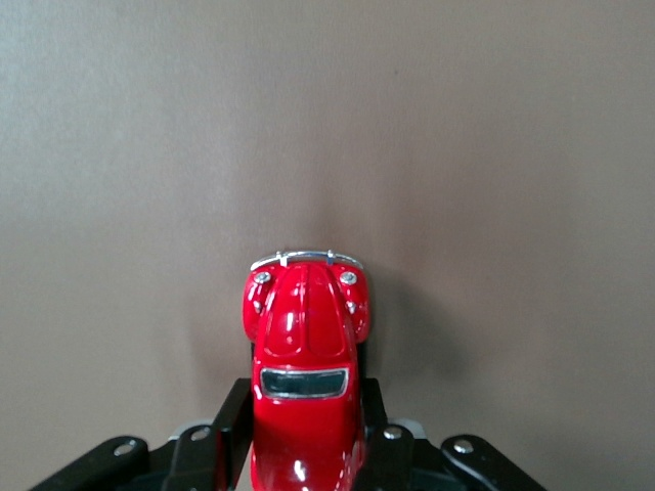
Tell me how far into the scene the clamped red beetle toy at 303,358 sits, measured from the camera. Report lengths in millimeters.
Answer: About 129 mm
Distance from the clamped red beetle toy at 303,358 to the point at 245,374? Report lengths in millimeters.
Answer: About 43 mm
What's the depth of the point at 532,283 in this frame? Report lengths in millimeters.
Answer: About 155 mm
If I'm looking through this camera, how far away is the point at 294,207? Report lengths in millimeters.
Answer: About 149 mm
